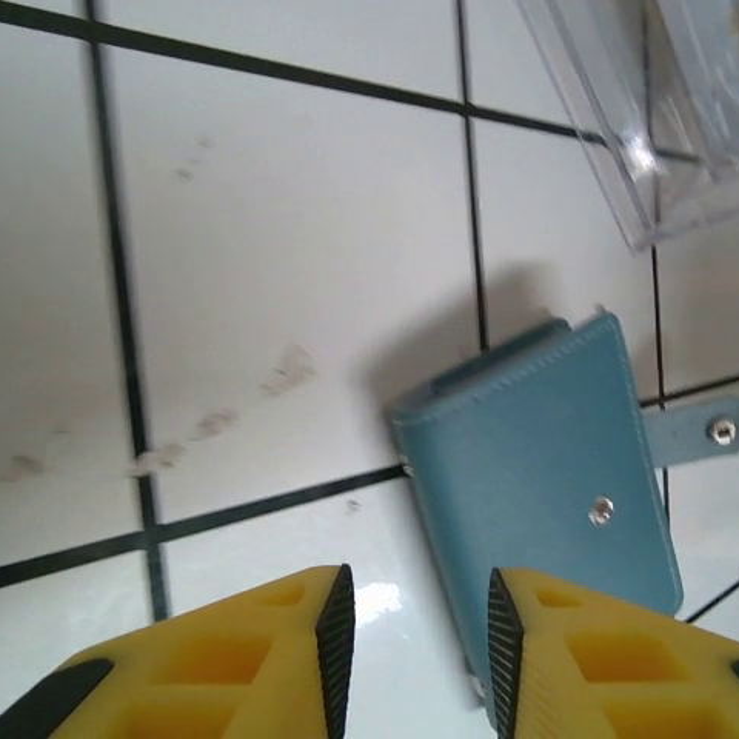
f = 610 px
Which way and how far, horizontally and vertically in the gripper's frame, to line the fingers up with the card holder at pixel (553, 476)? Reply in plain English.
To line the gripper up with the card holder at pixel (553, 476) in its own frame, it should move 3.7 centimetres right and 2.7 centimetres down.
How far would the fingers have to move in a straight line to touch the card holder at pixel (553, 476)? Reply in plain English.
The separation between the fingertips and the card holder at pixel (553, 476) measures 8.2 centimetres.
